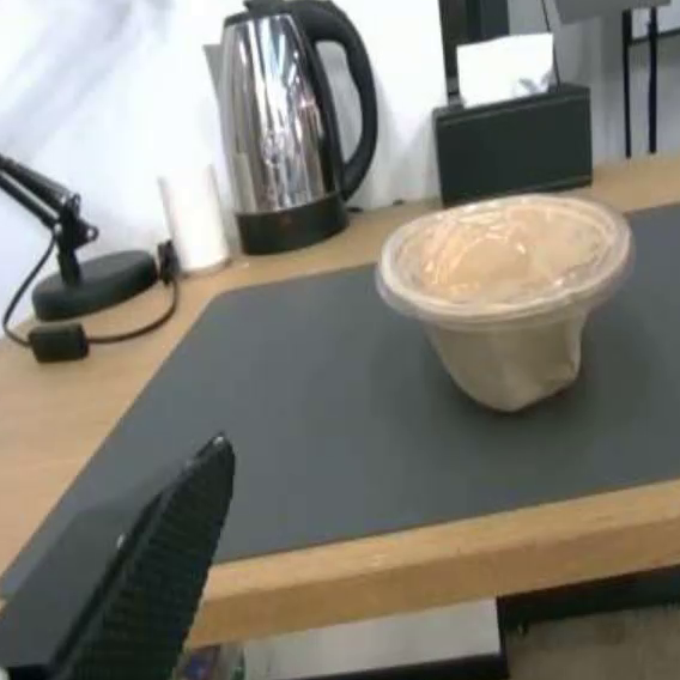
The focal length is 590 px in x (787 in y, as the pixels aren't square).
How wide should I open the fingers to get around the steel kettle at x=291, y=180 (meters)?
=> around 0.198 meters
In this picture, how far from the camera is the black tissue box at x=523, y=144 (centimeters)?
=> around 73.4 centimeters
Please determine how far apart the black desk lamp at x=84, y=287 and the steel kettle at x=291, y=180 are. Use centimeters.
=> around 25.8 centimeters
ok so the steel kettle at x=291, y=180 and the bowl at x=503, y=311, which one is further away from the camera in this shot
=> the steel kettle
